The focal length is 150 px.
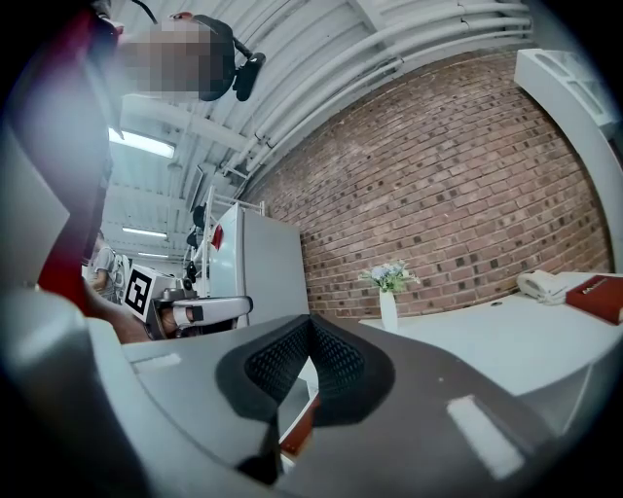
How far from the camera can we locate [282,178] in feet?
5.205

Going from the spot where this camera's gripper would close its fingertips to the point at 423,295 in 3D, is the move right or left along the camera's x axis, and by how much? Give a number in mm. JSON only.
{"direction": "right", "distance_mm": 598}

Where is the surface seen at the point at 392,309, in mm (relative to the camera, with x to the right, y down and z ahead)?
(370, 297, 608)

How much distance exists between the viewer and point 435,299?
61.6 cm

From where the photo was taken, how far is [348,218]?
1.013m

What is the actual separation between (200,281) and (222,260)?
1.018 meters

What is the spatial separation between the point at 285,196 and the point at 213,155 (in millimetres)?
1414

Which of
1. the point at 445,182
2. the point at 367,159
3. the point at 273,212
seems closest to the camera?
the point at 445,182

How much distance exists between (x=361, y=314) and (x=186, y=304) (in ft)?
3.072

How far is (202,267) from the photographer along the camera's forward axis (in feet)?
3.336

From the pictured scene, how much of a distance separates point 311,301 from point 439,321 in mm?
878

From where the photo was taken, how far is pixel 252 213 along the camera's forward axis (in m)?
0.876

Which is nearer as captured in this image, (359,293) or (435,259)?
(435,259)

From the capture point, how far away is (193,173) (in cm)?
189.9

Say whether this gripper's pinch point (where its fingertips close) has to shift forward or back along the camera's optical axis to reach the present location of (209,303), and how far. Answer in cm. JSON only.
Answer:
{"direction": "forward", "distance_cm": 5.3}

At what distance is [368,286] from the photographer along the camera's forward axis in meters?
0.871

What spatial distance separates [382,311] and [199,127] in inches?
91.58

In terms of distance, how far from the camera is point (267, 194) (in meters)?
1.770

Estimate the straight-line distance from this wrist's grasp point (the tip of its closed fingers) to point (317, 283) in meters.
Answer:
1.044

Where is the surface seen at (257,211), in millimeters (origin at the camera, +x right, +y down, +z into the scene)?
(-666, -416, 1674)

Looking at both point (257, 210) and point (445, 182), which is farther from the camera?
point (257, 210)

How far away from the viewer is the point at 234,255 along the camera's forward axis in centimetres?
72.9

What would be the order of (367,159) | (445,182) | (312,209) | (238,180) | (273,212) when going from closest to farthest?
(445,182) → (367,159) → (312,209) → (273,212) → (238,180)

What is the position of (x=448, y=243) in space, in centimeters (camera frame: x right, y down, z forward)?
(69.8, -1.4, 60.6)

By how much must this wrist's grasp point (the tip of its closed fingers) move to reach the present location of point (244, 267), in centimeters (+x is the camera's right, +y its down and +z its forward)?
(-36.4, 6.5, 64.5)

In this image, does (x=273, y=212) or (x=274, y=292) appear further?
(x=273, y=212)

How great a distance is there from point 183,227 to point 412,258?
16.890 feet
